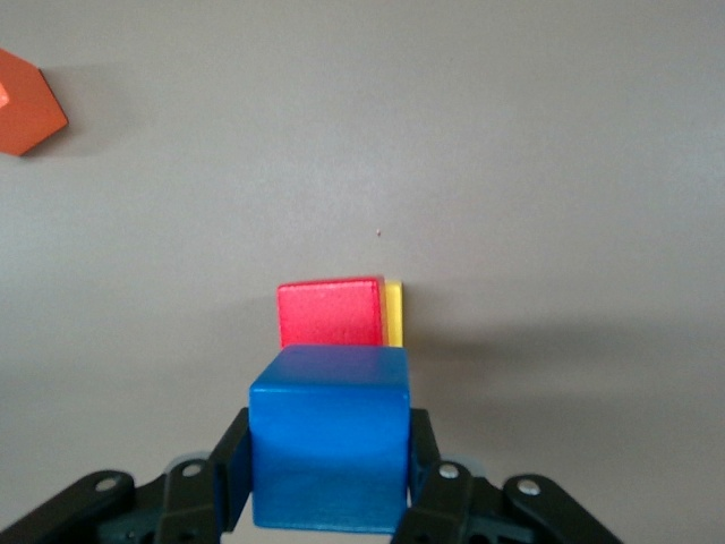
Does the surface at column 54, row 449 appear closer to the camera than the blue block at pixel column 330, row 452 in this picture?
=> no
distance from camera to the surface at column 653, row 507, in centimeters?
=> Somewhere near 28.6 centimeters.
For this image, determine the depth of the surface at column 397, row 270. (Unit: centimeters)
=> Its depth is about 29.7 centimeters.
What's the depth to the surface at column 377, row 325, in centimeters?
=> It's 19.7 centimeters away.
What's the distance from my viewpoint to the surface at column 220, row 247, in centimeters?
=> 30.9 centimeters from the camera.
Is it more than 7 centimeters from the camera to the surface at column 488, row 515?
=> yes
